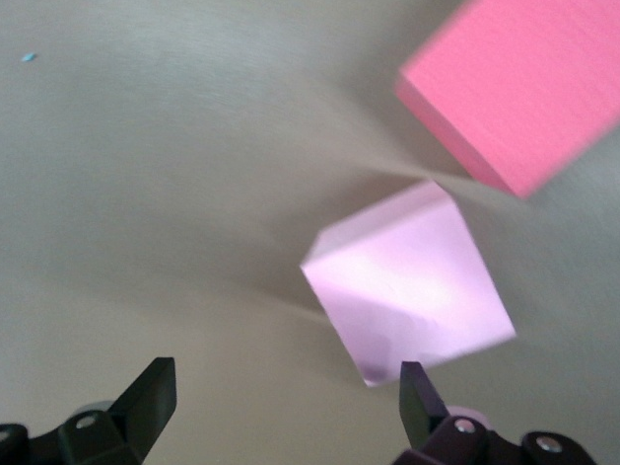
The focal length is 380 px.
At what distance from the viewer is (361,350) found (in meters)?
0.156

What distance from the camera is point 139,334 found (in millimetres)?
244

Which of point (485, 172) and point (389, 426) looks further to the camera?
point (389, 426)

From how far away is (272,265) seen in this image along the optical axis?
0.218 m

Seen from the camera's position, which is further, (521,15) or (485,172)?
(485,172)

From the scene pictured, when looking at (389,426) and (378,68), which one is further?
(389,426)

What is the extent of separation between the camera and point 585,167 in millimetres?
180

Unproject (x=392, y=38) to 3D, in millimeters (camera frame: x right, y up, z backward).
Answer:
(39, 91, -180)

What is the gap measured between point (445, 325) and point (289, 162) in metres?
0.111

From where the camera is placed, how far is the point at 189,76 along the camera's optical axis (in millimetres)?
200

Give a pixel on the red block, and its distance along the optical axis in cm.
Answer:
[526, 82], 12.1 cm

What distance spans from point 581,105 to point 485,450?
4.24 inches

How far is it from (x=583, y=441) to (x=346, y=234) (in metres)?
0.187

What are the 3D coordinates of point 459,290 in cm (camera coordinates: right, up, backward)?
(5.6, -2.2, -14.3)

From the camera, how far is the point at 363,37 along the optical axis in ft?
0.597

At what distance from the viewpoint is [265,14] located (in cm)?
18.7

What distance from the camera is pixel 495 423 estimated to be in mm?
219

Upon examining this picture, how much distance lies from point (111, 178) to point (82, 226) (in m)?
0.038
